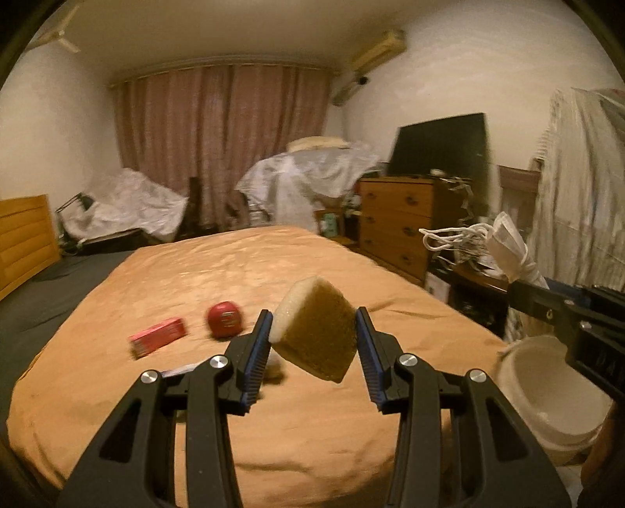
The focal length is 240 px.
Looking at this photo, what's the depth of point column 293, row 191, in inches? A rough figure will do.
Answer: 78 in
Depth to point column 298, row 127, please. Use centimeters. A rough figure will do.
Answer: 250 cm
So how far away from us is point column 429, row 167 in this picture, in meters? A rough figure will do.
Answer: 1.38 m
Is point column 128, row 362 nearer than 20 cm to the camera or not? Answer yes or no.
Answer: No
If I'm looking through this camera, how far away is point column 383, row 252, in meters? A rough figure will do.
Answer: 1.66 m
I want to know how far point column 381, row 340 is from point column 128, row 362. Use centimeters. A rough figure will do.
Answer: 48 cm
